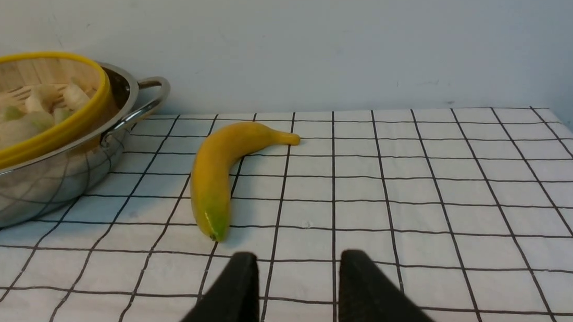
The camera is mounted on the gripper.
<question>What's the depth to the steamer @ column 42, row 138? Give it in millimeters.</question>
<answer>375</answer>
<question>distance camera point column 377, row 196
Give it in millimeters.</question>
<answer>426</answer>
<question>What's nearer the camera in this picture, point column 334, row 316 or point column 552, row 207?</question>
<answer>point column 334, row 316</answer>
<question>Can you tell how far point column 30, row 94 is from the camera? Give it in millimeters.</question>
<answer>467</answer>
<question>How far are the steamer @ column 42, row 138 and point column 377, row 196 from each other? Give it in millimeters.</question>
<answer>284</answer>
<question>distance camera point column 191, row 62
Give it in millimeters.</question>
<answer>556</answer>
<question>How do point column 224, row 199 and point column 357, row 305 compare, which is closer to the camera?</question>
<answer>point column 357, row 305</answer>
